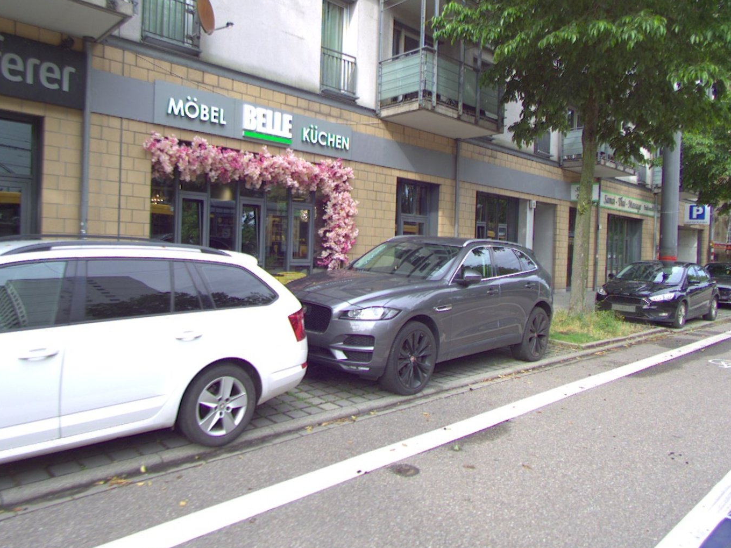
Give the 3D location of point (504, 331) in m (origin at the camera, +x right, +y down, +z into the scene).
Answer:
(1.74, 0.69, 7.01)

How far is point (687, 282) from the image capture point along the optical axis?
1321 centimetres

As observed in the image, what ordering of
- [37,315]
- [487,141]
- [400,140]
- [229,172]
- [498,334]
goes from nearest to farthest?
[37,315], [498,334], [229,172], [400,140], [487,141]

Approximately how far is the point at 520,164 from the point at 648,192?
1113 centimetres

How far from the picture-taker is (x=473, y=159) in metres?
14.9

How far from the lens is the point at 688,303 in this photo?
41.9ft

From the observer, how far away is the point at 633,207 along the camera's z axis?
77.5 feet

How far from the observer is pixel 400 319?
547 centimetres

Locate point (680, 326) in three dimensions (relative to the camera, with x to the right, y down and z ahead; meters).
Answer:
(6.94, 1.10, 12.65)

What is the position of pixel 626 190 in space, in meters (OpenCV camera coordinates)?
(10.64, -3.31, 22.96)

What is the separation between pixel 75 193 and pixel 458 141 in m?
9.77

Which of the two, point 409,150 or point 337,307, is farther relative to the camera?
point 409,150

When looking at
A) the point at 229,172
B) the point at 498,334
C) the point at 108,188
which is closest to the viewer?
the point at 498,334

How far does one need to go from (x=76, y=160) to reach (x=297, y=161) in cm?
420

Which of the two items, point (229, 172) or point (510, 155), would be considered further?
point (510, 155)

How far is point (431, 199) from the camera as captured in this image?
14.4 meters

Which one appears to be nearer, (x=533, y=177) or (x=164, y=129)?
(x=164, y=129)

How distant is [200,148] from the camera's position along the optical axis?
29.2 feet

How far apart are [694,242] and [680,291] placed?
23.2 meters

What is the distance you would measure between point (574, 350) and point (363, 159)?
579 cm

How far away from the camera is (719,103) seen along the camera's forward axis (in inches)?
429

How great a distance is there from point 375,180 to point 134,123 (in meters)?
5.65

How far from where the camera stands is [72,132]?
748 cm
